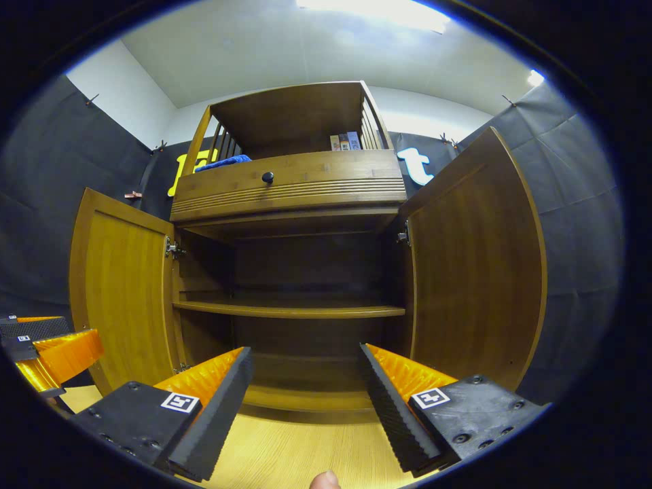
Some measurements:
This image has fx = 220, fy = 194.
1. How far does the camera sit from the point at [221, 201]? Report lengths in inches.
17.5 inches
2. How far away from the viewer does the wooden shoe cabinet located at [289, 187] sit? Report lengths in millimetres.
440 millimetres
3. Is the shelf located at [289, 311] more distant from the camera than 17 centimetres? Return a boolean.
true
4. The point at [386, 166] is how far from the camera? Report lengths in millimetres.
435 millimetres
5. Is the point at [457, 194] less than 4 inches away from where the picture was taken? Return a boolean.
false
